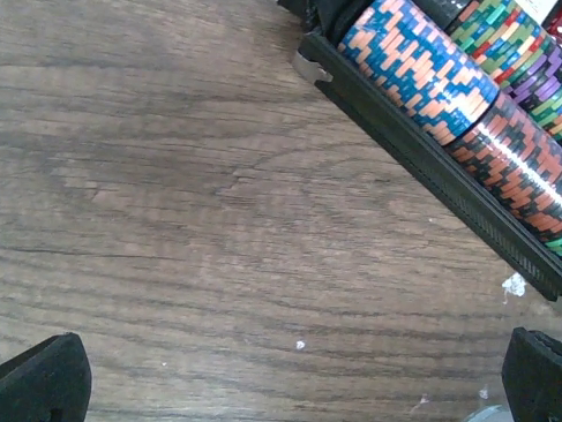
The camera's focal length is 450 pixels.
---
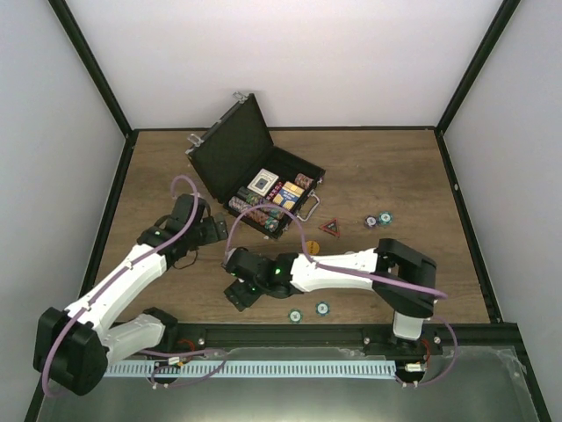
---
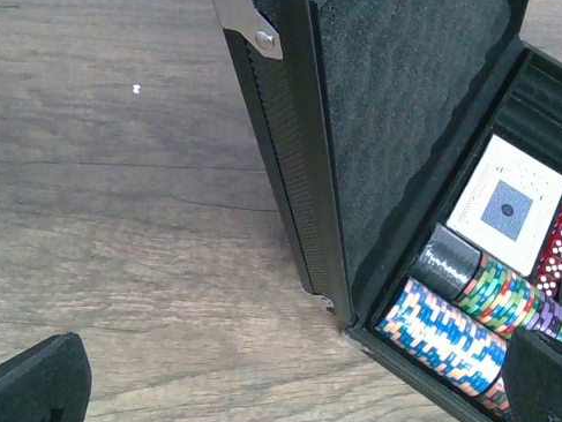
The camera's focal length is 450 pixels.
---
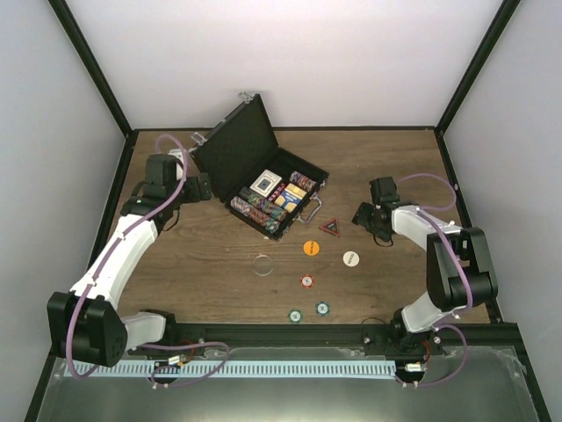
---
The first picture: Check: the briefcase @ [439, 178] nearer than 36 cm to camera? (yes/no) Yes
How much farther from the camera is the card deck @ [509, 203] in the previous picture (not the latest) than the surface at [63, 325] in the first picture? 12.6 cm
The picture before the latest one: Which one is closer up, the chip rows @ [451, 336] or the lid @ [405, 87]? The lid
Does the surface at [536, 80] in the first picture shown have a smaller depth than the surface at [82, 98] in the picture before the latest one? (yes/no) Yes
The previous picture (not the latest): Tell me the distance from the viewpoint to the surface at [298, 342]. 29.1 cm
